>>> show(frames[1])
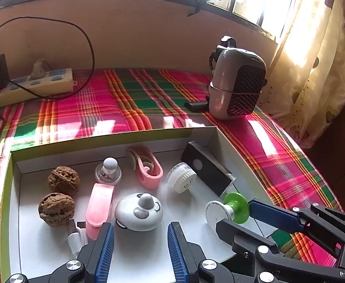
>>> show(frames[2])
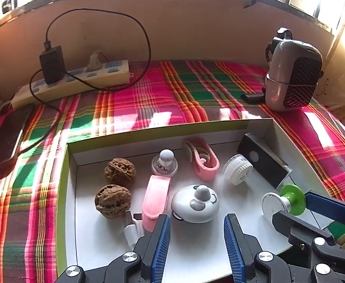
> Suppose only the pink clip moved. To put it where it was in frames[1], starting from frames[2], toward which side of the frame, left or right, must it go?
left
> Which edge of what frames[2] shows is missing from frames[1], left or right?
left
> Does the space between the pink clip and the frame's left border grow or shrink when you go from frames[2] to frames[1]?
shrink
